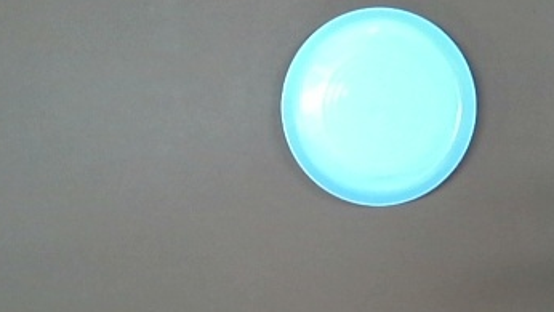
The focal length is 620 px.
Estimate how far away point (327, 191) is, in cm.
60.5
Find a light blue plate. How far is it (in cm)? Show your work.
Pixel: (378, 93)
Endpoints: (379, 8), (379, 205)
Size in pixels = 205 - 8 = 197 px
Actual size ≈ 18.5 cm
Distance = focal length × actual size / size in pixels = 620 × 18.5 / 197 = 58.2 cm
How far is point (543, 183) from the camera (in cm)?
60.7
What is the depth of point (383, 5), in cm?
58.9
